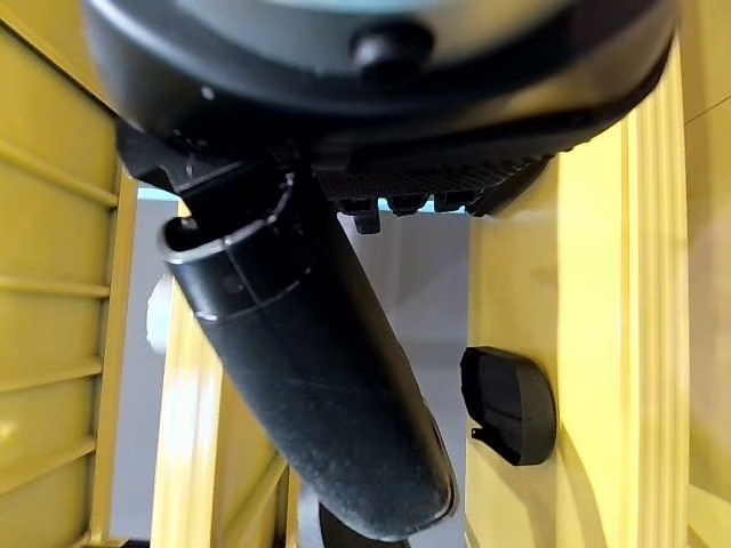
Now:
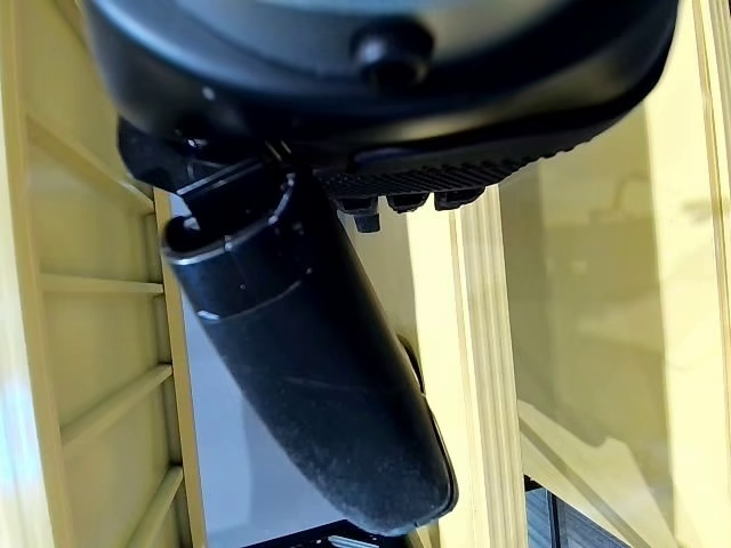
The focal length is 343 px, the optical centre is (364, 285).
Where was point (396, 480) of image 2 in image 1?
on the gripper
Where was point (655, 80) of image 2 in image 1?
on the gripper
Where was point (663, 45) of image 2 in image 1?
on the gripper
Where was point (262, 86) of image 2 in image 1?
on the gripper
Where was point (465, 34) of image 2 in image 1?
on the gripper
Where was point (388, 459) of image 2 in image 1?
on the gripper
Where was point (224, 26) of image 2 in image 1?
on the gripper
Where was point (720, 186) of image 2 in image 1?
out of view
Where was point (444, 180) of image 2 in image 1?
on the gripper
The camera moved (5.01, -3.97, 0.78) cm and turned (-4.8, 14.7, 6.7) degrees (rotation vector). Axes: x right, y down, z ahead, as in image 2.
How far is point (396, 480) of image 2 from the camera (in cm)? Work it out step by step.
In image 1: it moves with the camera, so can't triangulate
Estimated depth ≈ 7.8 cm
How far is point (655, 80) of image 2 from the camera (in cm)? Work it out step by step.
In image 1: it moves with the camera, so can't triangulate
Estimated depth ≈ 5.5 cm
